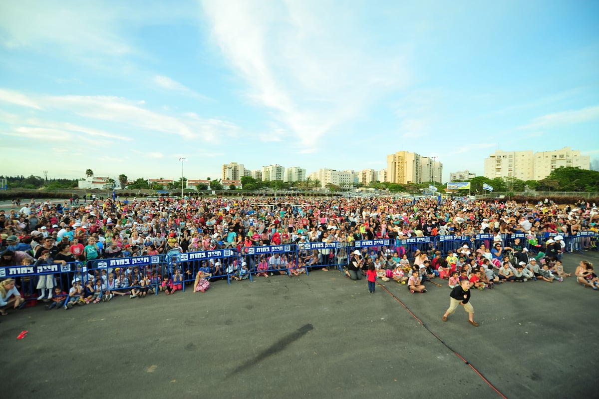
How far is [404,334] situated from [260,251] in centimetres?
546

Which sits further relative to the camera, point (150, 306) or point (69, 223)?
point (69, 223)

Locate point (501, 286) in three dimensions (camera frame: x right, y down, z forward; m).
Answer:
(7.29, 3.13, 8.77)

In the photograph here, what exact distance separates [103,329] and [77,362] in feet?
3.81

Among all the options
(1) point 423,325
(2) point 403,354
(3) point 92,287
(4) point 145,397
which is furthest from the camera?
(3) point 92,287

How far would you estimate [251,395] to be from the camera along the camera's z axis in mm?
3961

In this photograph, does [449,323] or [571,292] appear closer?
[449,323]

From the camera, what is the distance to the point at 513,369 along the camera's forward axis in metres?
4.64

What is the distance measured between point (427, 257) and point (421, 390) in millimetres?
6586

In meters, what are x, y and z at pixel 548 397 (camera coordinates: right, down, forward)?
(4.09, 3.25, 3.99)

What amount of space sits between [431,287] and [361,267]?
247cm

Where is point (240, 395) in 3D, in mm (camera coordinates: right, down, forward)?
(-962, 3183, 3959)

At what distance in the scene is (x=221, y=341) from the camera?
537cm

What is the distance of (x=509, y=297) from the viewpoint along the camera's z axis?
7.84 meters

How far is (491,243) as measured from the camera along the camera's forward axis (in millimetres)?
12836

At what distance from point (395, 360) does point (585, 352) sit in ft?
13.6

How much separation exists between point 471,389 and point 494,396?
31 centimetres

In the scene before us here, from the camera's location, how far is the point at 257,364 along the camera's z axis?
4684 millimetres

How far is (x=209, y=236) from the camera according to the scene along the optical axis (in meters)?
10.9

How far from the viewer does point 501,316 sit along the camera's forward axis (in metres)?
6.61

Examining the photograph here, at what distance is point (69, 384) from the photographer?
13.6 ft

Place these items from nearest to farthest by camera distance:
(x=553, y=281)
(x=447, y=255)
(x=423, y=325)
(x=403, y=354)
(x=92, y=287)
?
(x=403, y=354) < (x=423, y=325) < (x=92, y=287) < (x=553, y=281) < (x=447, y=255)

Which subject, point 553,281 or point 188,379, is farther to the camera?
point 553,281
